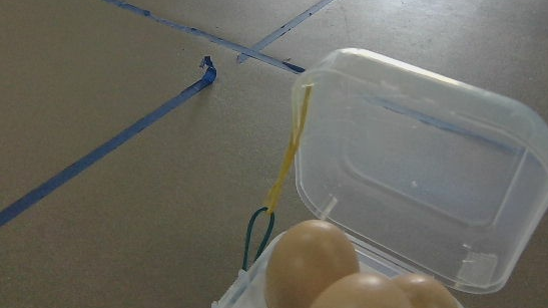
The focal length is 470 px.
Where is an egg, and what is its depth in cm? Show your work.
Pixel: (315, 255)
Edges: (266, 302), (342, 232)
Size in pixels = sqrt((342 - 266)^2 + (302 - 232)^2) = 103 px
True size: about 4.4 cm
Depth = focal length * true size / size in pixels = 470 * 4.4 / 103 = 20.1 cm
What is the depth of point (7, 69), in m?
0.395
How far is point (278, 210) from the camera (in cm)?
29.3
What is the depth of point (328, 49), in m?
0.468
